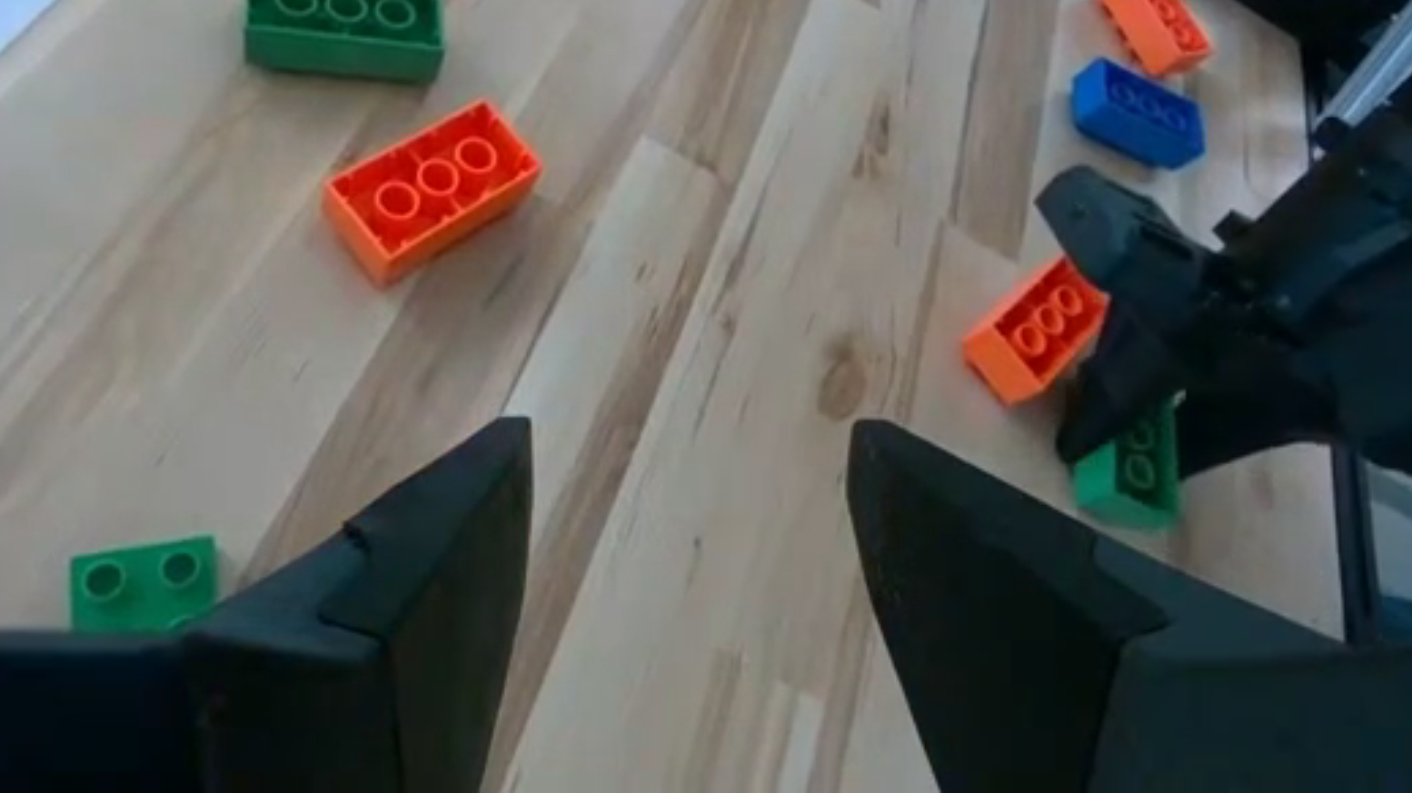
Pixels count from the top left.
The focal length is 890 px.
Prompt: In image terms, which way, right or left, should the gripper shift to go from the blue block seen at 1138,115 over to the green block seen at 336,20?
Response: Left.

Prompt: If the arm carries something sideways from the green block seen at 336,20 to the blue block seen at 1138,115, which direction does it move across the picture, left or right?
Response: Right.

Prompt: To focus on the blue block seen at 1138,115 instead of the green block seen at 336,20, should a photographer set the lens farther or nearer?
Response: Farther.

